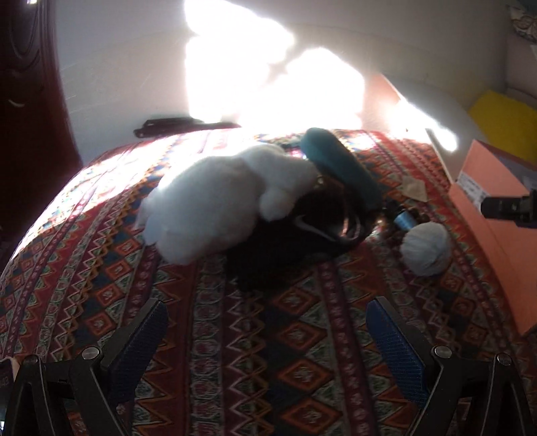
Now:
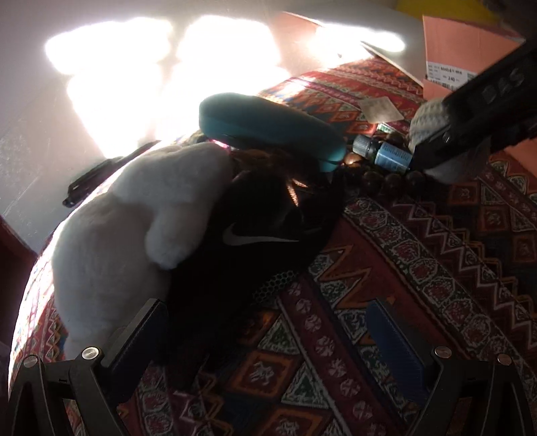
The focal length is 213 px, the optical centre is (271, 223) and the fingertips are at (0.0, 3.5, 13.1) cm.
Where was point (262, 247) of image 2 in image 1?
[315, 235]
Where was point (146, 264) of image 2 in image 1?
[254, 212]
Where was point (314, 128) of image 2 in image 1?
[368, 185]
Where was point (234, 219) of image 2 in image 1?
[305, 212]
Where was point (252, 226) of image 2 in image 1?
[314, 221]
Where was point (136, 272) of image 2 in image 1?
[248, 213]
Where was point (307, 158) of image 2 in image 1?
[358, 198]
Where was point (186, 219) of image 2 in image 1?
[287, 199]
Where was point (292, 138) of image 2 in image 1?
[353, 185]
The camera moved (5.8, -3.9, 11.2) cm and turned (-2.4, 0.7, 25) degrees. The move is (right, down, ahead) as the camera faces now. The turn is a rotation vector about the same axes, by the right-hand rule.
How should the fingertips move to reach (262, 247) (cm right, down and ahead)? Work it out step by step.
Same point in image 1: (315, 235)
Lens distortion: small
Corrected for the turn = (315, 235) rotated by (2.4, -0.7, -25) degrees = (311, 207)
Disparity in x = 311 - 262 = 49 px
Pixels from centre = 311 - 271 = 40 px
Depth = (focal length × move right - pixels from centre × move ahead) / disparity = (213 × 5.8 - 40 × 11.2) / 49 = (1235.4 - 448) / 49 = 787.4 / 49 = 16.1 cm
Right of the camera = (x - centre x) × depth / focal length = (262 - 271) × 16.1 / 213 = -0.7 cm
Down from the camera = (y - centre y) × depth / focal length = (247 - 223) × 16.1 / 213 = 1.8 cm
Offset = (right, down, depth) - fingertips = (-0.7, 1.8, 16.1) - (0.0, 3.5, 13.1) = (-0.7, -1.7, 3.0) cm
Would the fingertips close on that exact spot? no
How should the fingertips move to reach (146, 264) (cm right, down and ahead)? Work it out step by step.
Same point in image 1: (254, 212)
Lens distortion: too large to triangulate
Depth by eye ≈ 12.9 cm
Right of the camera ≈ -8.7 cm
Down from the camera ≈ 2.9 cm
Offset = (right, down, depth) - fingertips = (-8.7, 2.9, 12.9) - (0.0, 3.5, 13.1) = (-8.7, -0.6, -0.2) cm
Would the fingertips close on that exact spot? no
